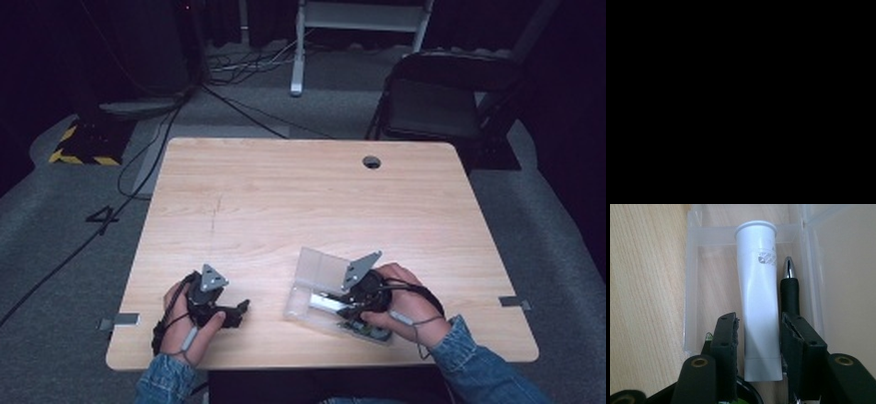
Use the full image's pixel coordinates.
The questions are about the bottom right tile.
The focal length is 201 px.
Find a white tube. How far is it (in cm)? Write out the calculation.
Position in the image: (759, 287)
Opposite edges: (755, 222), (761, 380)
Span in the image = √((761 - 755)² + (380 - 222)²) = 158 px
Physical span ≈ 6.9 cm
Distance = focal length · physical span / span in the image = 201 · 6.9 / 158 = 8.8 cm
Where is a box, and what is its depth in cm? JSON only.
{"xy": [691, 296], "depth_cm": 13.4}
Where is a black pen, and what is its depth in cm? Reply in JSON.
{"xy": [789, 292], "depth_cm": 12.3}
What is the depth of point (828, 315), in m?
0.130
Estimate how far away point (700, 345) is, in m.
0.127
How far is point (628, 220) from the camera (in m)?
0.146
